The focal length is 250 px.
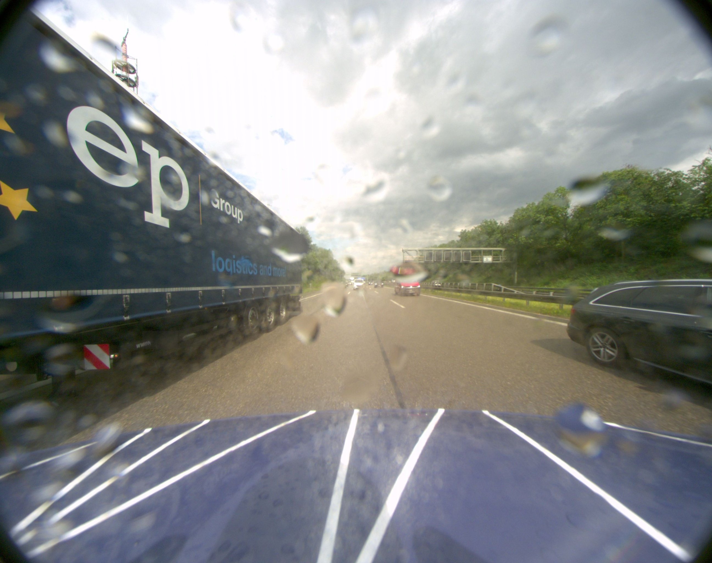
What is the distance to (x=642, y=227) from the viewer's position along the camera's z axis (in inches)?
1328

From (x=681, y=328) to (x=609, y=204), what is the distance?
4558 cm

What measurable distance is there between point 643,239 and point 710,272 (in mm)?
11864

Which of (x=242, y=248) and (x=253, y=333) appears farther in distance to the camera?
(x=253, y=333)

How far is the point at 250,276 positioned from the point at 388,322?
5.56 meters

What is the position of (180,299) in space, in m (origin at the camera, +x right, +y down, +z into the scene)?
(-2.76, 0.23, 3.90)

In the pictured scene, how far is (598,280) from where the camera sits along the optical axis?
3461 cm

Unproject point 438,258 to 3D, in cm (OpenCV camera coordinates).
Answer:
(1618, -510, 4965)

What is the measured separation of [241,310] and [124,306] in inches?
129

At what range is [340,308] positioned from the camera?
15.1 m

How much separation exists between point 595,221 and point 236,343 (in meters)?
55.3

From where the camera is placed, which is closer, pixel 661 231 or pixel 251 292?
pixel 251 292

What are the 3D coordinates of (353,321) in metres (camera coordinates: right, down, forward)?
(-0.17, 1.56, 10.45)

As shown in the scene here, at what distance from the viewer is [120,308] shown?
2.93 meters

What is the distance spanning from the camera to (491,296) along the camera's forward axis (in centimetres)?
1469

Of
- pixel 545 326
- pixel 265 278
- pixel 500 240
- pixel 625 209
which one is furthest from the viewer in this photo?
pixel 500 240

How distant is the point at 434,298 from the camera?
20.9 m

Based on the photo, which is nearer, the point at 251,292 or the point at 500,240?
the point at 251,292

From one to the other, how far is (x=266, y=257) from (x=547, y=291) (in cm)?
4387

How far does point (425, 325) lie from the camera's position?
897 cm

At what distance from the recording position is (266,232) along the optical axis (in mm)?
7723

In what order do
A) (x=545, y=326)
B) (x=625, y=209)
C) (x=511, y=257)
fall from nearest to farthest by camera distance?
(x=545, y=326)
(x=625, y=209)
(x=511, y=257)

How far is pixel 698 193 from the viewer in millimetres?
28388
